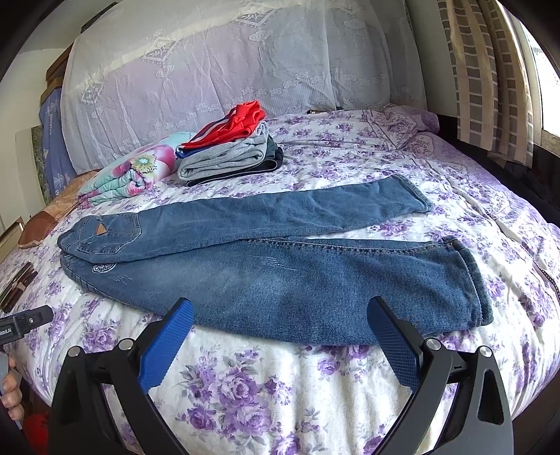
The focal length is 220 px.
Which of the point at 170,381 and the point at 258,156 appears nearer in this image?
the point at 170,381

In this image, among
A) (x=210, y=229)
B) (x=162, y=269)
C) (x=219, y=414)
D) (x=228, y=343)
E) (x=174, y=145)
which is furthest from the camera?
(x=174, y=145)

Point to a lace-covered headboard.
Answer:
(228,63)

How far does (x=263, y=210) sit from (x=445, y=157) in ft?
1.98

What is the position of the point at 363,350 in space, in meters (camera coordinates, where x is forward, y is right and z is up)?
(0.135, 0.060, -0.082)

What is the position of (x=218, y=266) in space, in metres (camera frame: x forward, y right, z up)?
(0.222, -0.067, -0.030)

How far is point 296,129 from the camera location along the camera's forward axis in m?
0.70

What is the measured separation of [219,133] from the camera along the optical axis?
482 mm

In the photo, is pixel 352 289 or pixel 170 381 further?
pixel 352 289

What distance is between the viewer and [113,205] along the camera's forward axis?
0.51 metres

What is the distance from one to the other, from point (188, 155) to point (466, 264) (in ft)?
1.99

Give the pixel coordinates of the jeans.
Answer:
[280, 273]

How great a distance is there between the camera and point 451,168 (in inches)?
16.32

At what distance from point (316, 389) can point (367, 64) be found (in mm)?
980

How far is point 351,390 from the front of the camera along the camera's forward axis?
0.11 m

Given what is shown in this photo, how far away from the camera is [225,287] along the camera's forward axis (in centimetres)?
19.3

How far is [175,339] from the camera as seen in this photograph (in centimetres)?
8.5

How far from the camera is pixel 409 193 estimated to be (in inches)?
11.61

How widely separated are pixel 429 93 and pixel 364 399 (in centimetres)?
106.6
